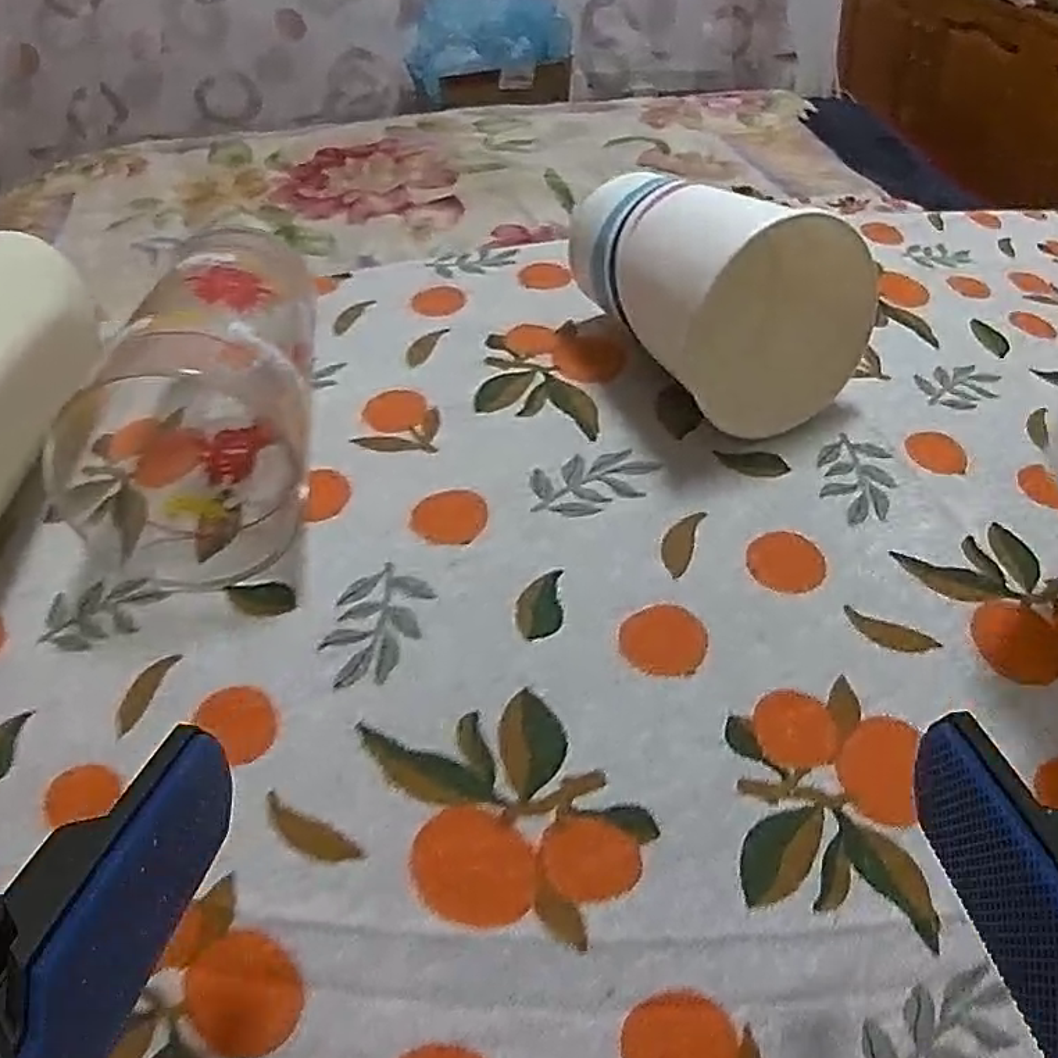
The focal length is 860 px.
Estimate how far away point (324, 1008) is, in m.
0.131
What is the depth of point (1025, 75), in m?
1.453
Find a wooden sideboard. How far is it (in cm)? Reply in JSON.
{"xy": [1035, 110], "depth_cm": 145.1}
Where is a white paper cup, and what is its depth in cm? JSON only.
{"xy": [750, 297], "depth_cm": 22.0}
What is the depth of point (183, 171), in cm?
113.0
